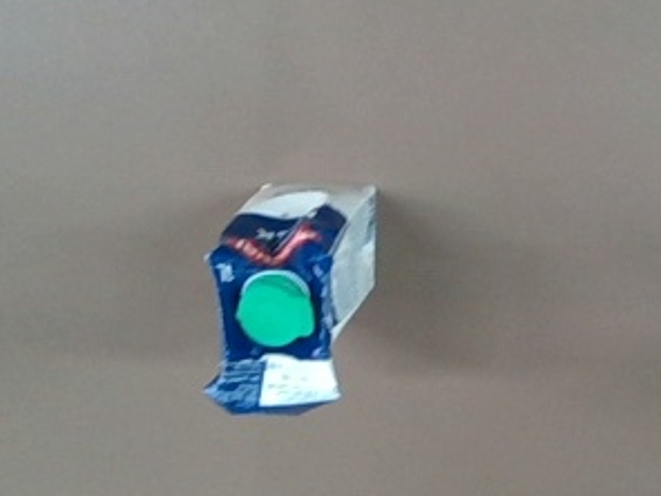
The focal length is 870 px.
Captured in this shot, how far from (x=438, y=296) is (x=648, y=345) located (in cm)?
14.7

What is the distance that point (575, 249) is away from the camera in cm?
56.0

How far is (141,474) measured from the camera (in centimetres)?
64.5

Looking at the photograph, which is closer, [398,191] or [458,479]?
[398,191]

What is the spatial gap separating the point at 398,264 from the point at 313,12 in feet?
0.57

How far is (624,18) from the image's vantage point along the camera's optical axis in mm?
523

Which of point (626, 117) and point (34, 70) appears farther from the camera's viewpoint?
point (34, 70)

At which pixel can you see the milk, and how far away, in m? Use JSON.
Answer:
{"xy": [289, 302], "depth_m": 0.404}

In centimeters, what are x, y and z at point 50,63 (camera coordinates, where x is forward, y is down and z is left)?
(58.6, -12.0, 18.0)

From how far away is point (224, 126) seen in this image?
0.58 m

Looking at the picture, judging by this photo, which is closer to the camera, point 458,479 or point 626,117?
point 626,117

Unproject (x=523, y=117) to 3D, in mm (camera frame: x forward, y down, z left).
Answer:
(546, -84, -125)

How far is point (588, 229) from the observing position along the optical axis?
0.56 meters

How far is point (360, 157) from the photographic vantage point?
22.39 inches

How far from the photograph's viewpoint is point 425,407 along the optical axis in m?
0.60

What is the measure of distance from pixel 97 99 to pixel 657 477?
46.1cm

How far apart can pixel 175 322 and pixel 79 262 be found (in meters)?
0.08

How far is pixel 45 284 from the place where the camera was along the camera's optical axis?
62.2 centimetres
